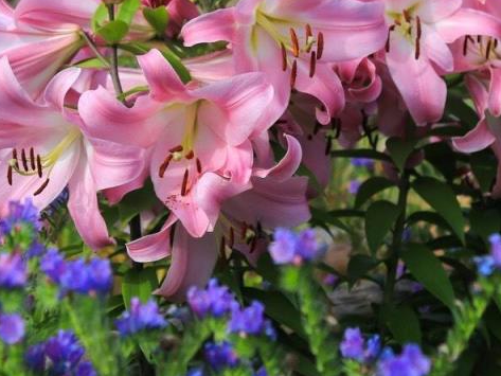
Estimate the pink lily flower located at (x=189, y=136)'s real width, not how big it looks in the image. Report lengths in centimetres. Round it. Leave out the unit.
15
